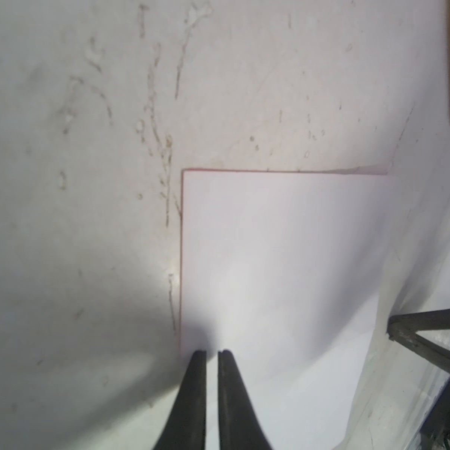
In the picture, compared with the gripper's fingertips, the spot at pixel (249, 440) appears lower.
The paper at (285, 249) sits 0.051m from the gripper's fingertips.
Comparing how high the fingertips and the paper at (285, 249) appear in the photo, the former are lower.
